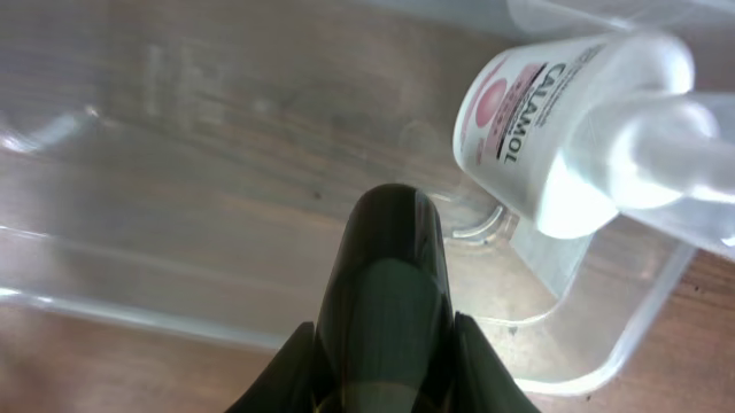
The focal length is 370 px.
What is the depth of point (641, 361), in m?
0.252
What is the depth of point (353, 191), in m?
0.213
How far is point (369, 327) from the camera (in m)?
0.076
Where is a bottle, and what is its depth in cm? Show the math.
Location: (590, 141)
Edges: (589, 233), (612, 35)
Span in pixels = sqrt((612 - 589)**2 + (233 - 35)**2) = 199 px
True span ~ 5.8 cm
Distance = focal length * true span / span in pixels = 370 * 5.8 / 199 = 10.8 cm
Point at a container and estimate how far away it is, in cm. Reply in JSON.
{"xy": [210, 118], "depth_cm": 19.9}
